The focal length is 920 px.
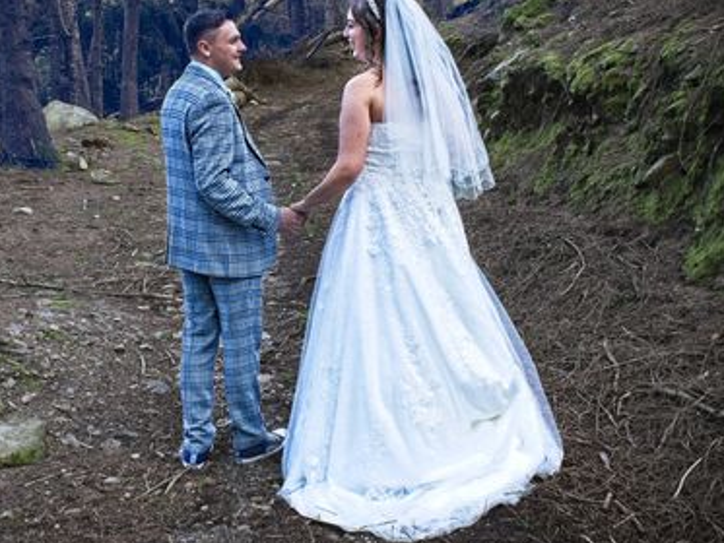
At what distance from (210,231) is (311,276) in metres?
3.51

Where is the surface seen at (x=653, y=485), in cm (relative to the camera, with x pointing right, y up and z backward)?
(121, -89, -398)

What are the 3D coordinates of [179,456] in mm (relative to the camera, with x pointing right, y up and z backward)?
(-927, -940, -4650)

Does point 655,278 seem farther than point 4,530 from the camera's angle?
Yes

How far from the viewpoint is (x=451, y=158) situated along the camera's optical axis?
4592mm

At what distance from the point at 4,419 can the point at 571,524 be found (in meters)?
2.90

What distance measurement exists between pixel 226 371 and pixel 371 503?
97cm

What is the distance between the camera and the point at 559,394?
490 centimetres

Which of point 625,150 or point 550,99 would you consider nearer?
point 625,150

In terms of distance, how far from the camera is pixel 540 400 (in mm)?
4384

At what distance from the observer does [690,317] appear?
5048 millimetres

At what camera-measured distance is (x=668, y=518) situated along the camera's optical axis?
377 cm

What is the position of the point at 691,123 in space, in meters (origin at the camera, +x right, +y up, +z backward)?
(2.11, 0.96, -6.08)

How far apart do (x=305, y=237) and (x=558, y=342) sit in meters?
3.91

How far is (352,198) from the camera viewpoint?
14.7 feet

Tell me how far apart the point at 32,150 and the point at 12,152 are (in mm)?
239

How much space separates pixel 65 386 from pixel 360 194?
2.20 meters

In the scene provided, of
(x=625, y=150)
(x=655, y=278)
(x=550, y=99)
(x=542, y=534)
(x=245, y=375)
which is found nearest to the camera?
(x=542, y=534)

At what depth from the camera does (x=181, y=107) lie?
13.6ft

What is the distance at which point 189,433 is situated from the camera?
14.8 feet

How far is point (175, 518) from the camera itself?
4.04 metres

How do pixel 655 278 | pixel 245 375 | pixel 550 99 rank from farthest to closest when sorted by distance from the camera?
1. pixel 550 99
2. pixel 655 278
3. pixel 245 375

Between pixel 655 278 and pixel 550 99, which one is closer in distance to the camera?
pixel 655 278
